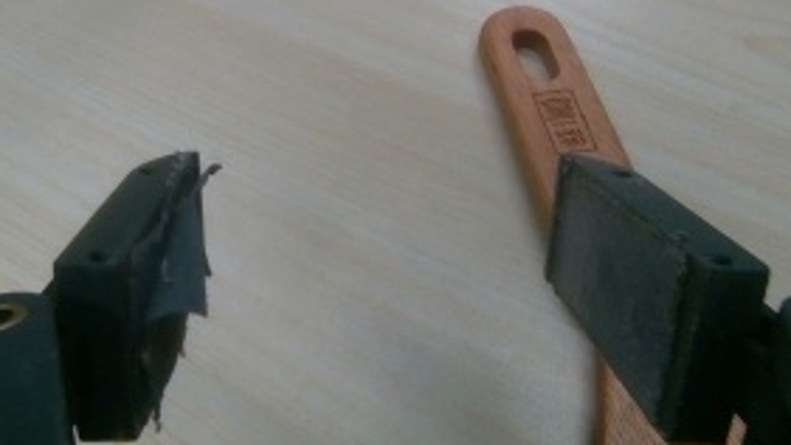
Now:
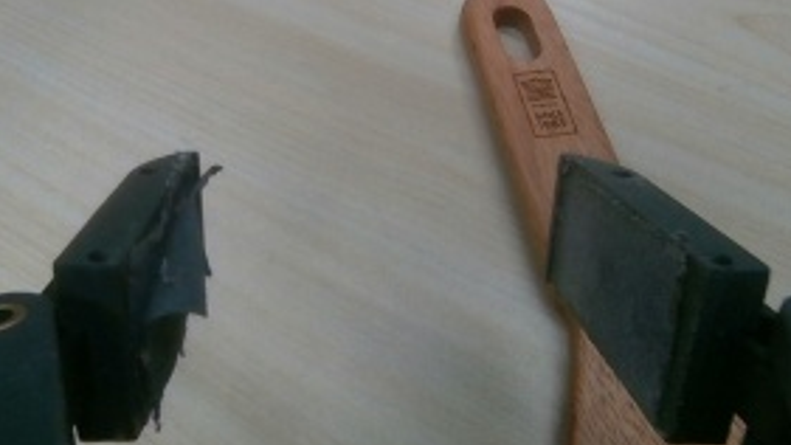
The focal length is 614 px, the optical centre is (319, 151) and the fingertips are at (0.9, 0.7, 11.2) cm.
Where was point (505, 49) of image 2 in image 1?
[524, 70]
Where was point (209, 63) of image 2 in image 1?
[238, 83]
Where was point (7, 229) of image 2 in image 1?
[42, 243]
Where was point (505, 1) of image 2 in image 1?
[522, 24]
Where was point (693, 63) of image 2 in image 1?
[705, 83]
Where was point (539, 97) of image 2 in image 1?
[558, 115]
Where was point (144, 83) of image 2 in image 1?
[175, 102]
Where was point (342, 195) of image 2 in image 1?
[368, 210]
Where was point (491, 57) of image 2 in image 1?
[510, 78]
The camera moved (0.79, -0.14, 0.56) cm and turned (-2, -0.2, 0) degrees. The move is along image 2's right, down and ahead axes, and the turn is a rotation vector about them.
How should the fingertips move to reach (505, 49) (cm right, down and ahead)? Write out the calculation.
Match in image 1: (524, 70)
Lens distortion: small
Corrected for the turn = (524, 70) rotated by (2, 0.2, 0) degrees = (527, 48)
Parallax in x = 527 - 505 = 22 px
Pixels from centre = 527 - 319 = 208 px
Depth = (focal length · move right - pixels from centre · move ahead) / parallax = (614 · 0.79 - 208 · 0.56) / 22 = (485.06 - 116.48) / 22 = 368.58 / 22 = 16.8 cm
Right of the camera = (x - centre x) · depth / focal length = (505 - 319) · 16.8 / 614 = 5.1 cm
Down from the camera = (y - centre y) · depth / focal length = (49 - 151) · 16.8 / 614 = -2.8 cm
Offset = (right, down, depth) - fingertips = (5.1, -2.8, 16.8) - (0.9, 0.7, 11.2) = (4.2, -3.5, 5.6) cm
If I closed now, would that point be between the fingertips? no
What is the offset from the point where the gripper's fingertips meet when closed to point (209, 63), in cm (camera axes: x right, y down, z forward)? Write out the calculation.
Match in image 1: (238, 83)
Lens distortion: small
Corrected for the turn = (238, 83) rotated by (2, 0.2, 0) degrees = (240, 61)
Parallax in x = 240 - 209 = 31 px
Pixels from centre = 240 - 319 = -79 px
Depth = (focal length · move right - pixels from centre · move ahead) / parallax = (614 · 0.79 - (-79) · 0.56) / 31 = (485.06 - (-44.24)) / 31 = 529.3 / 31 = 17.1 cm
Right of the camera = (x - centre x) · depth / focal length = (209 - 319) · 17.1 / 614 = -3.1 cm
Down from the camera = (y - centre y) · depth / focal length = (63 - 151) · 17.1 / 614 = -2.5 cm
Offset = (right, down, depth) - fingertips = (-3.1, -2.5, 17.1) - (0.9, 0.7, 11.2) = (-4.0, -3.2, 5.9) cm
If I closed now, would that point be between the fingertips? no
